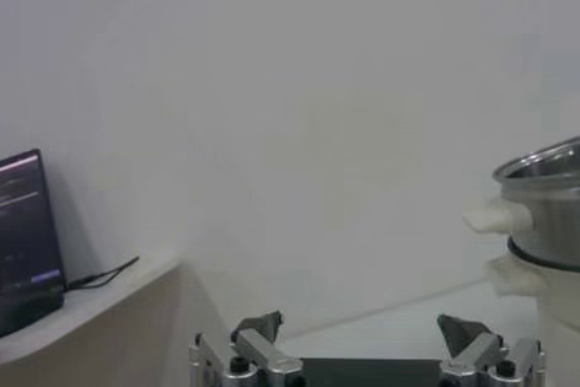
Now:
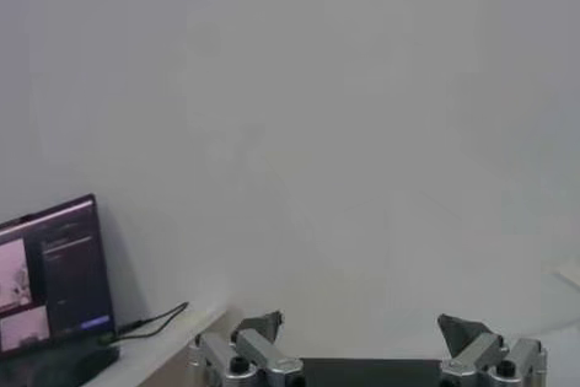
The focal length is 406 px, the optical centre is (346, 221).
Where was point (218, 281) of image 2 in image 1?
[169, 237]
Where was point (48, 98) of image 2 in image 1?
out of view
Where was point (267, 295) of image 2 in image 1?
[217, 249]
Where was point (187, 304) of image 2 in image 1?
[138, 257]
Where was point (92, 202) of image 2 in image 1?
[37, 157]
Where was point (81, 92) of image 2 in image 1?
[20, 43]
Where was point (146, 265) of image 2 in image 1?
[97, 221]
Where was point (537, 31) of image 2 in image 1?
out of view
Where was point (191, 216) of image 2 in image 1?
[140, 172]
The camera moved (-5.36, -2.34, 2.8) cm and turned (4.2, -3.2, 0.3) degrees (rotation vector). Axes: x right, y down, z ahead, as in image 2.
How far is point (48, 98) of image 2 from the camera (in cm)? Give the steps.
Same point in image 1: out of view, so can't triangulate
Depth by eye ~ 74.7 cm
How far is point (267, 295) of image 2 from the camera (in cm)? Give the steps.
Same point in image 1: (217, 249)
Lens distortion: small
With the camera's turn undone = (217, 249) rotated by (-4.2, 3.2, -0.3) degrees = (241, 279)
Parallax in x = 241 - 267 = -26 px
Pixels from centre = 241 - 346 = -105 px
Depth = (focal length * move right - pixels from centre * move ahead) / parallax = (406 * (-5.36) - (-105) * 2.8) / (-26) = (-2176.16 - (-294)) / (-26) = -1882.16 / (-26) = 72.4 cm
